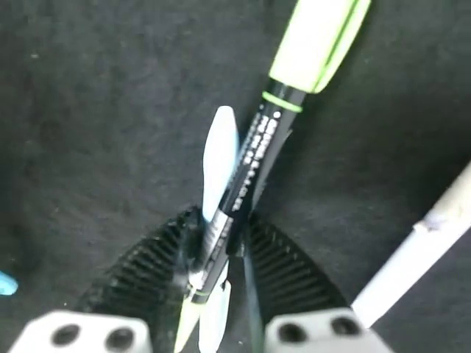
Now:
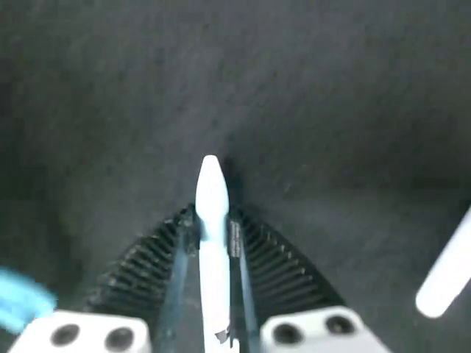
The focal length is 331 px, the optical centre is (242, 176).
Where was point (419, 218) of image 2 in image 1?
[358, 248]
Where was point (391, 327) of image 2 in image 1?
hidden
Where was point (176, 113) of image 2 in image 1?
[136, 133]
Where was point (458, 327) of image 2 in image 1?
[387, 339]
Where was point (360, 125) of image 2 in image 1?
[309, 165]
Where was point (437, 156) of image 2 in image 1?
[378, 199]
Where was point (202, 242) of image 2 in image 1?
hidden
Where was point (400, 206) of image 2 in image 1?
[342, 236]
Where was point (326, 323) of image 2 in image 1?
on the gripper
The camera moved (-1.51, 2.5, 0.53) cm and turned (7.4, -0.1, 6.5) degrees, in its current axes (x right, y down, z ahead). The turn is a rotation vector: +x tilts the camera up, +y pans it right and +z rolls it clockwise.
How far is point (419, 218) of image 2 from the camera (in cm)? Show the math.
Same point in image 1: (358, 248)
Lens distortion: small
Corrected for the turn = (358, 248) rotated by (-7.4, 0.1, -6.5) degrees = (373, 280)
Shift in y = 280 - 218 = 62 px
Pixels from centre = 280 - 176 = 104 px
Depth = (focal length · move down - pixels from centre · move ahead) / shift = (331 · 2.5 - 104 · 0.53) / 62 = (827.5 - 55.12) / 62 = 772.38 / 62 = 12.5 cm
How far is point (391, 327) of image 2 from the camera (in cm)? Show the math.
Same point in image 1: hidden, so can't triangulate
Depth by eye ≈ 15.3 cm
